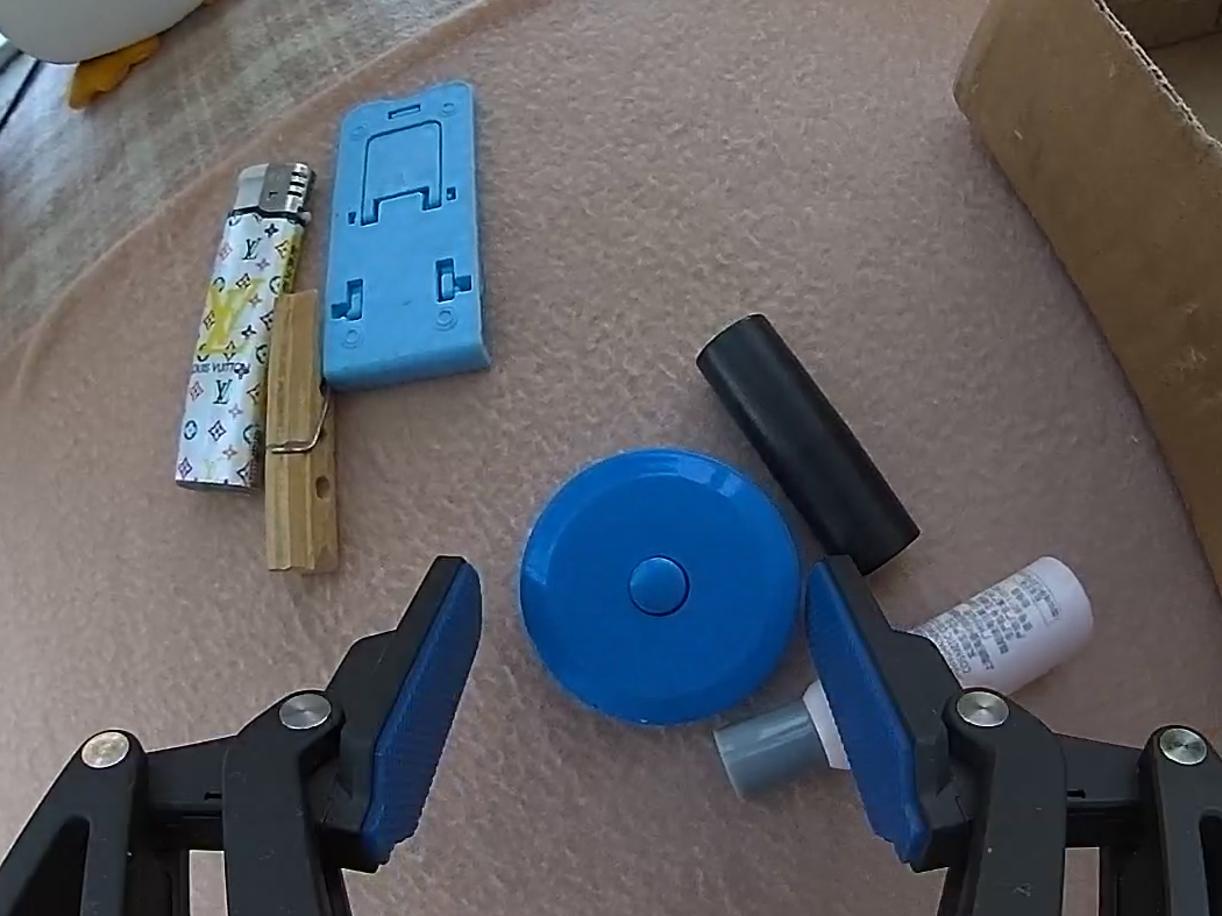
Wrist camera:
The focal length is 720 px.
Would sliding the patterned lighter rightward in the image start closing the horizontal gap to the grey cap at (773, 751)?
yes
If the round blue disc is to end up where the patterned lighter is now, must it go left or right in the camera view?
left
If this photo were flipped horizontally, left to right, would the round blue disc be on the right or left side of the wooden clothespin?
left
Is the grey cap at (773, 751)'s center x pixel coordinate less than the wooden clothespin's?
no
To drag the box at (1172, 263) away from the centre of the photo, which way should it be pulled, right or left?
right
